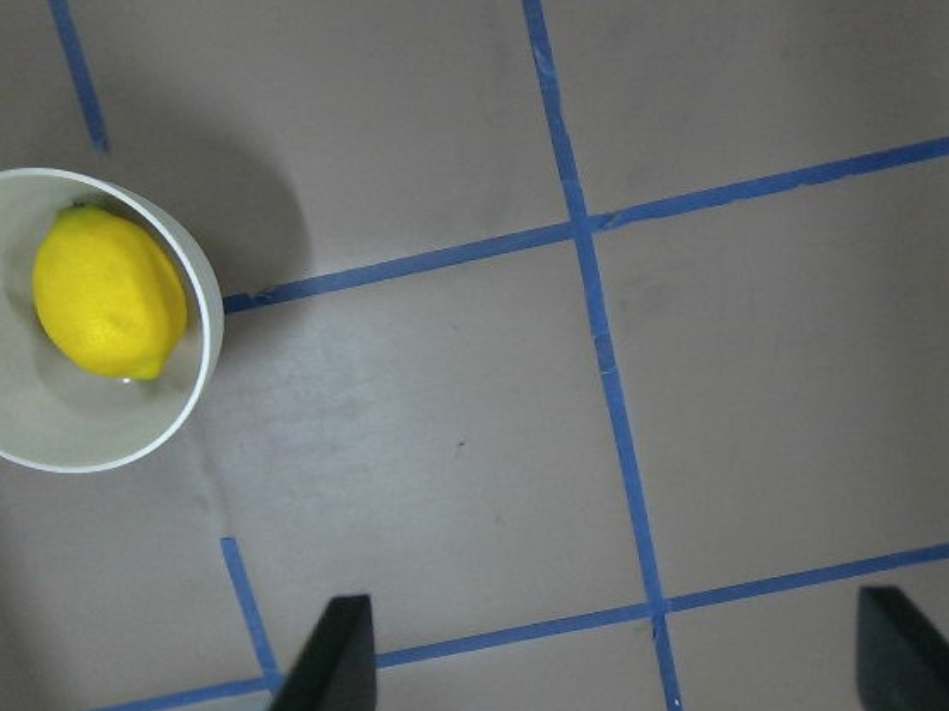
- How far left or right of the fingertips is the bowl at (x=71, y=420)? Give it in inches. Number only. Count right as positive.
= -10.7
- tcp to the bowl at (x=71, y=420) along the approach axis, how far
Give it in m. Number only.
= 0.264
